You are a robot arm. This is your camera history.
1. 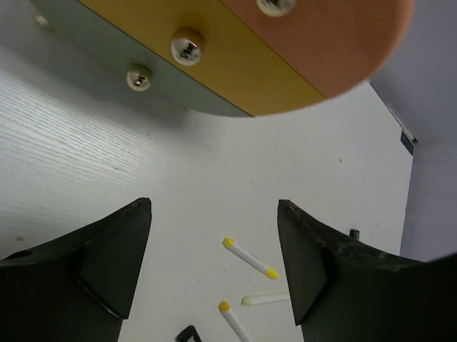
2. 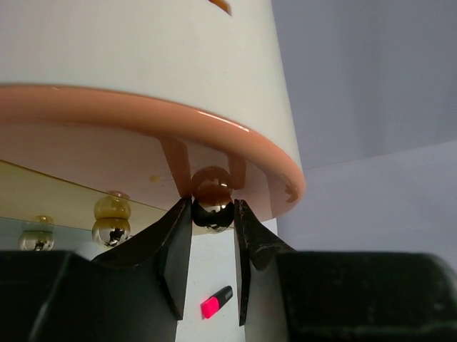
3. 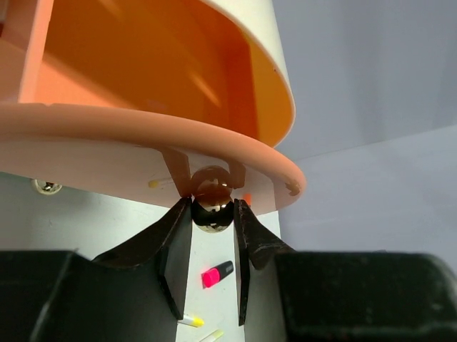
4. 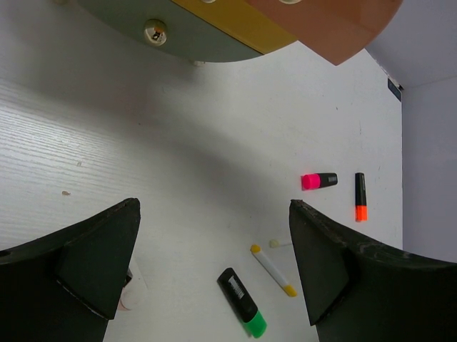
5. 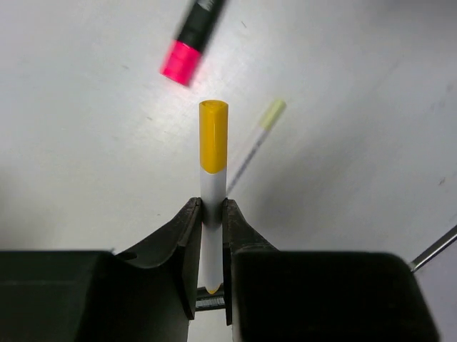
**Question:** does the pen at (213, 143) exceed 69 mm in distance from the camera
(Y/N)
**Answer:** Y

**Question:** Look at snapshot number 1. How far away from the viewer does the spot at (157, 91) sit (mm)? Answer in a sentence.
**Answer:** Relative to the camera, the spot at (157, 91) sits at a depth of 273 mm.

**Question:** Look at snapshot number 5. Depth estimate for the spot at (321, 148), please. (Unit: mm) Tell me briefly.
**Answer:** The spot at (321, 148) is at a depth of 269 mm.

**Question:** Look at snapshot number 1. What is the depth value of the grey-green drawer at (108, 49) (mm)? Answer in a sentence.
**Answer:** The estimated depth of the grey-green drawer at (108, 49) from the camera is 224 mm.

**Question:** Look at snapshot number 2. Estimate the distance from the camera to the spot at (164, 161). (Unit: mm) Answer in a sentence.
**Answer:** Relative to the camera, the spot at (164, 161) sits at a depth of 103 mm.

